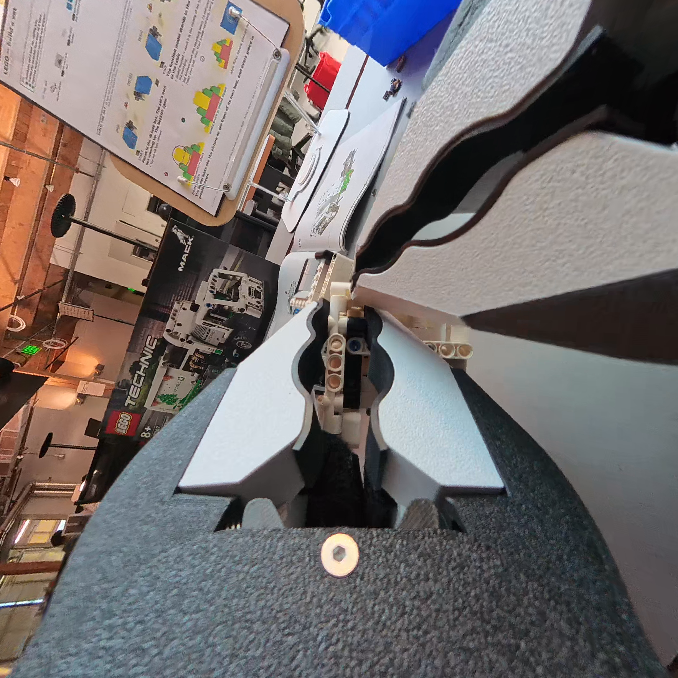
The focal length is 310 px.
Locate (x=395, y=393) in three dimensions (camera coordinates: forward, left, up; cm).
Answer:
(8.6, -1.6, -1.5)

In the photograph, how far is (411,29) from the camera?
361mm

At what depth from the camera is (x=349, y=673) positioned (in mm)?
39

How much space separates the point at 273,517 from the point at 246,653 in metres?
0.02

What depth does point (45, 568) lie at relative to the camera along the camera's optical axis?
504.1cm

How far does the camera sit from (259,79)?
452mm

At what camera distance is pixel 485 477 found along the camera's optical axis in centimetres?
6.5

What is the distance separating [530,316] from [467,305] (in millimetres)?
14

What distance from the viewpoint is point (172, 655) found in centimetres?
4.0

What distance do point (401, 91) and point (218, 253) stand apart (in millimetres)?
336

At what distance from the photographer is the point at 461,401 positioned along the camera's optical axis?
8.3 cm

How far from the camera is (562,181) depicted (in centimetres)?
5.1

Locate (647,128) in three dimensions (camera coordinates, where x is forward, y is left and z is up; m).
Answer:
(0.055, -0.056, 0.038)

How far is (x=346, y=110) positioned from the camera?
524mm

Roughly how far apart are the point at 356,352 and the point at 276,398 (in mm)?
55

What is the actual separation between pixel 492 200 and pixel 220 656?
0.09 m

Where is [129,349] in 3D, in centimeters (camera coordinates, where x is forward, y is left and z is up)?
(48.1, 32.0, -1.6)
